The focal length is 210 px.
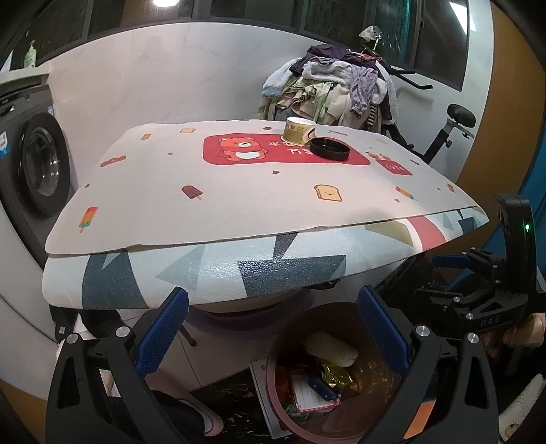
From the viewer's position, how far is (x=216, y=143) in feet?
1.403

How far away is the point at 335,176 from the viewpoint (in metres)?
0.367

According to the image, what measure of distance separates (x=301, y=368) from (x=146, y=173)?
51.0 cm

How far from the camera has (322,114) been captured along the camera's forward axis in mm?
874

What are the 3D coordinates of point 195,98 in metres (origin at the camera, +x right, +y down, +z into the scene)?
(-0.445, -0.746, 1.002)

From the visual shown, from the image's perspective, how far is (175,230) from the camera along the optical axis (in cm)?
22.3

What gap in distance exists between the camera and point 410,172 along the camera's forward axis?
460mm

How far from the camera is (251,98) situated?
1169 millimetres

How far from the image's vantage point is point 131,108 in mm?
828

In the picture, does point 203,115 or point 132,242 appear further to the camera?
point 203,115

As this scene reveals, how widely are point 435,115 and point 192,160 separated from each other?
1.655 m

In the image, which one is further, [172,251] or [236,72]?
[236,72]

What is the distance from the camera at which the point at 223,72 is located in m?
0.973

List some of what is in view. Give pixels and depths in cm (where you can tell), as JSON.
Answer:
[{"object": "table", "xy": [212, 273], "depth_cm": 19.5}, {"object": "paper cup", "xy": [299, 130], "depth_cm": 45.0}, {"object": "washing machine", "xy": [38, 164]}, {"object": "gold foil wrapper", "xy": [336, 376], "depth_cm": 34.3}, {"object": "brown trash bin", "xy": [273, 386], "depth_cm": 23.5}, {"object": "black round lid", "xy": [330, 149]}]

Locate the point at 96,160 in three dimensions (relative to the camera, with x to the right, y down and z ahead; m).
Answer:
(-1.036, -0.396, 0.870)

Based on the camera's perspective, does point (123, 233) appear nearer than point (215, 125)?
Yes

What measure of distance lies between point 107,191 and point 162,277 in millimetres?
207

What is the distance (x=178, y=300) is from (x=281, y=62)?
148.9cm
